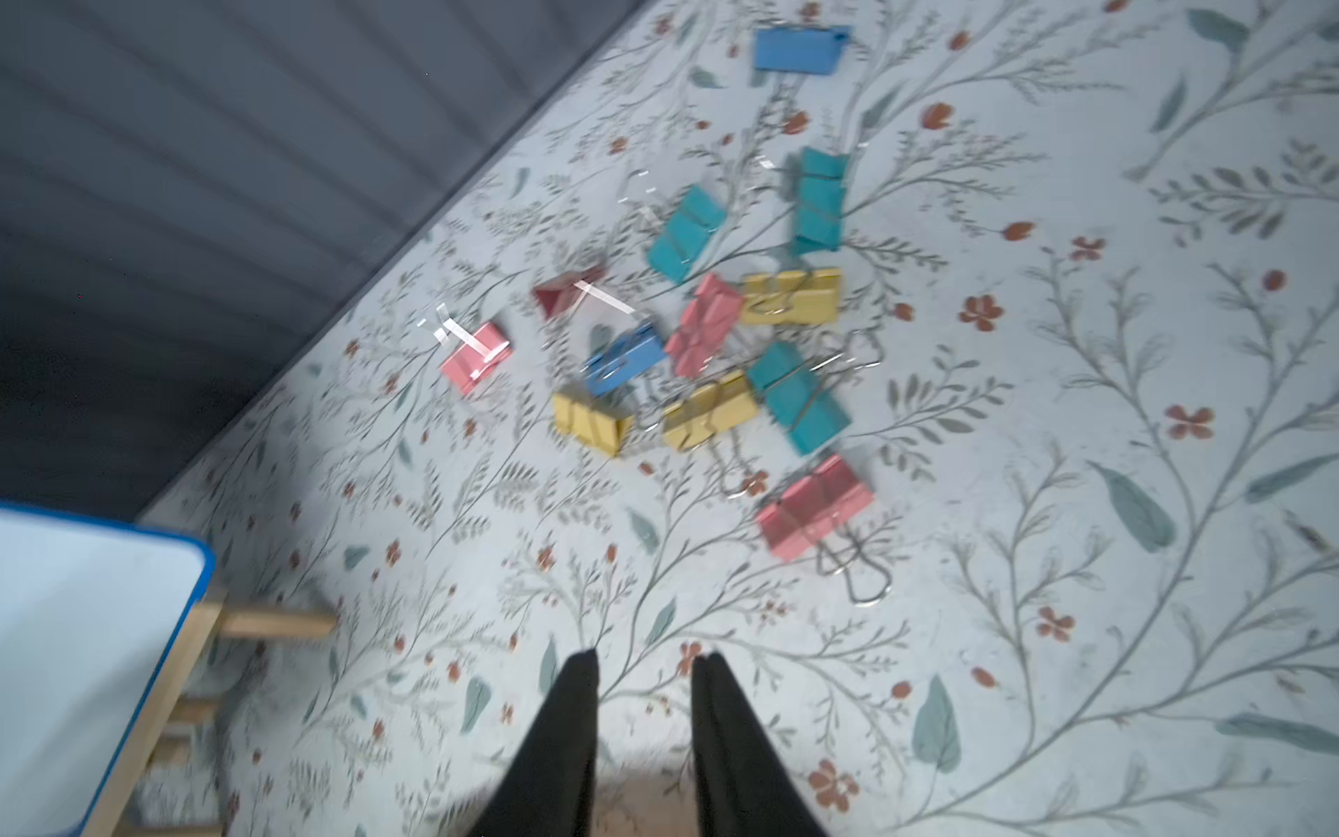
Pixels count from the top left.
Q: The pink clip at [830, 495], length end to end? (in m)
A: 0.051 meters
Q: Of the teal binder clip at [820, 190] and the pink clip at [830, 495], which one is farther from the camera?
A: the teal binder clip
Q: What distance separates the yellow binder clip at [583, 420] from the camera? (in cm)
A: 28.8 centimeters
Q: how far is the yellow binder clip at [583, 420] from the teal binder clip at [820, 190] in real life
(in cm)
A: 18.0 centimeters
